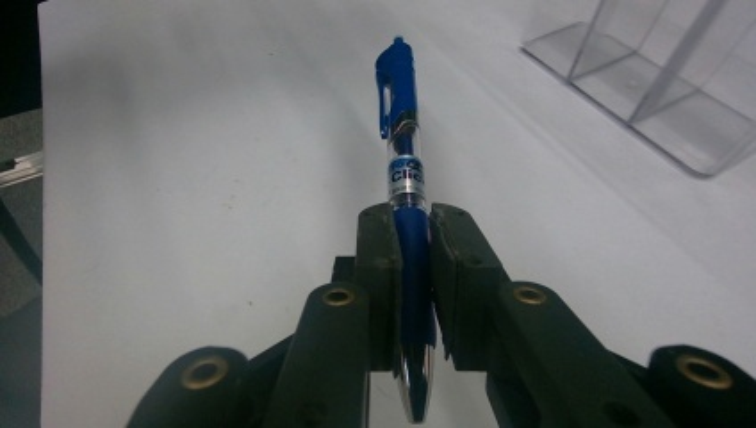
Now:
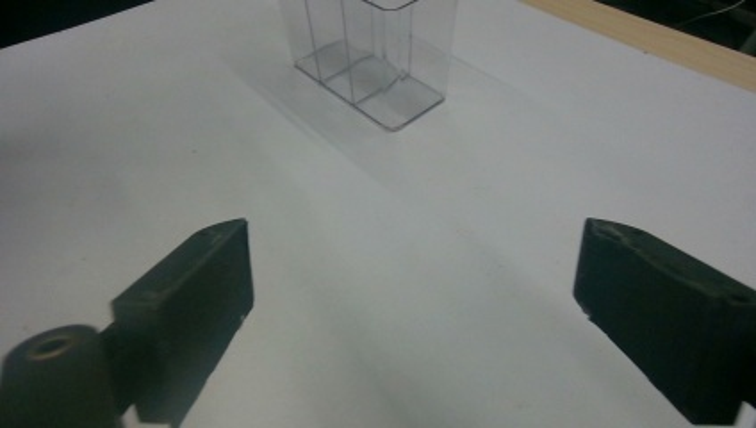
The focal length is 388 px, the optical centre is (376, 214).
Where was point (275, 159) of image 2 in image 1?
[520, 190]
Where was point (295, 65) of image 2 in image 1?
[522, 48]
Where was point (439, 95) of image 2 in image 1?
out of view
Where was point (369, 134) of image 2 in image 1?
[663, 176]
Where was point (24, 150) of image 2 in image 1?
[172, 112]
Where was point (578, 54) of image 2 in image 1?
out of view
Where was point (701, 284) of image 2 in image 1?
on the gripper
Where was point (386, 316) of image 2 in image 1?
out of view
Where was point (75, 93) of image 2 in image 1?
[233, 44]
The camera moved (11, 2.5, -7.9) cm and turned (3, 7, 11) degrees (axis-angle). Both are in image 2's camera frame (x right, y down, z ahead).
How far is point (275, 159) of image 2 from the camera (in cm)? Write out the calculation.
In image 1: (520, 190)
Lens distortion: small
Without the rotation = (520, 190) rotated by (-3, -7, -11) degrees = (463, 189)
Shift in x = 463 − 275 = 188 px
Pixels from centre = 463 − 376 = 87 px
Depth = (focal length × move right − pixels from centre × move ahead) / shift = (388 × 11 − 87 × (-7.9)) / 188 = (4268 − (-687.3)) / 188 = 4955.3 / 188 = 26.4 cm
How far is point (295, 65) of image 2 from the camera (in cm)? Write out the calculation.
In image 1: (522, 48)
Lens distortion: small
Without the rotation = (522, 48) rotated by (-3, -7, -11) degrees = (438, 57)
Shift in x = 438 − 295 = 143 px
Pixels from centre = 438 − 376 = 62 px
Depth = (focal length × move right − pixels from centre × move ahead) / shift = (388 × 11 − 62 × (-7.9)) / 143 = (4268 − (-489.8)) / 143 = 4757.8 / 143 = 33.3 cm
